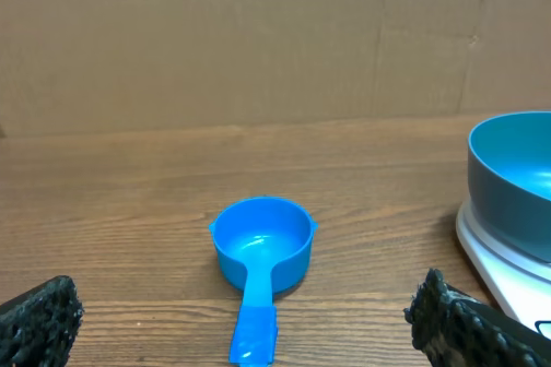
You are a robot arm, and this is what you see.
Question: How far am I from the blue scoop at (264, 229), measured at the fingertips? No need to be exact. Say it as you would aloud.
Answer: two hundred fifty-three millimetres

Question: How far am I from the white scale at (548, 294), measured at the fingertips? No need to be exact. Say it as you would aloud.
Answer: two hundred sixty-nine millimetres

